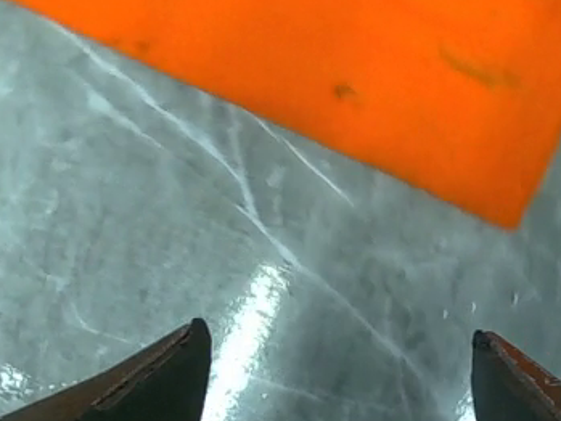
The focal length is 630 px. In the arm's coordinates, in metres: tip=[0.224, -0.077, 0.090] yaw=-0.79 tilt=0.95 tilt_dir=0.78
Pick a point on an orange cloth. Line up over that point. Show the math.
Orange cloth: pixel (410, 23)
Spot straight below the gripper: (350, 333)
Error right in the picture ≈ 0.022 m
Error up in the picture ≈ 0.116 m
Picture right, in the arm's axes = (cos(yaw), sin(yaw)) = (cos(-0.79), sin(-0.79)) = (0.704, -0.710)
Picture up, in the arm's axes = (-sin(yaw), cos(yaw)) = (0.710, 0.704)
Move = error right · picture right + error up · picture up = 0.022 · (0.704, -0.710) + 0.116 · (0.710, 0.704) = (0.098, 0.066) m
Goal = tip + move = (0.224, -0.077) + (0.098, 0.066) = (0.322, -0.011) m
Distance to move = √(0.098² + 0.066²) = 0.118 m
Lined up before moving (within 0.02 m)? 0.118 ≥ 0.02, so no
